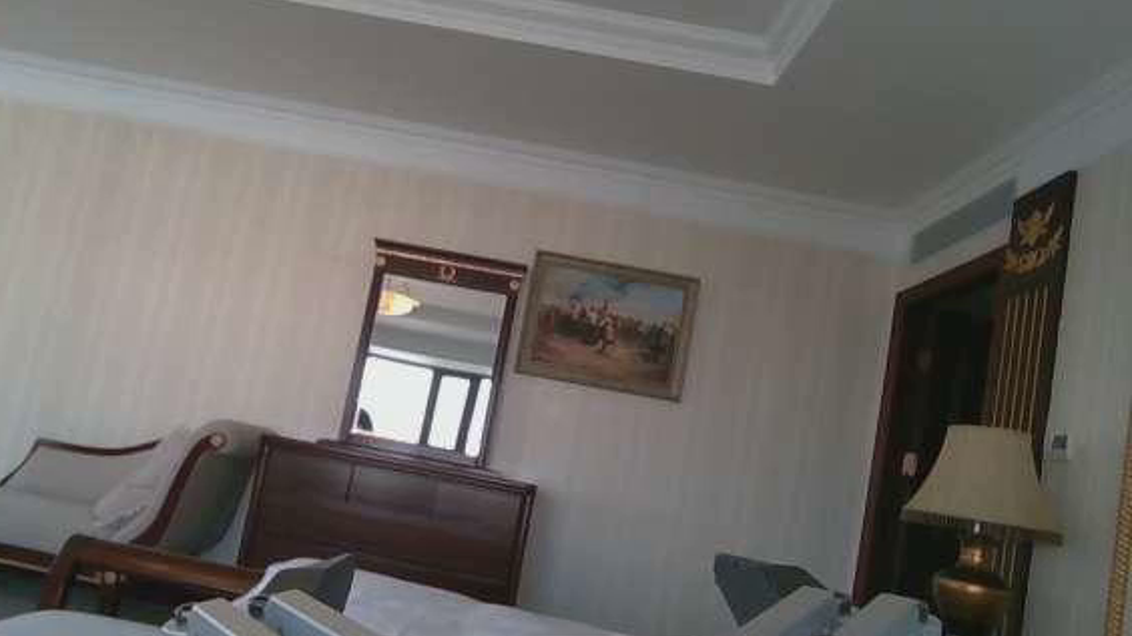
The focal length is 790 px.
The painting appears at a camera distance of 3.8m.
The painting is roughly 0.8m across.
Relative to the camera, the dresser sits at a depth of 3.2m.
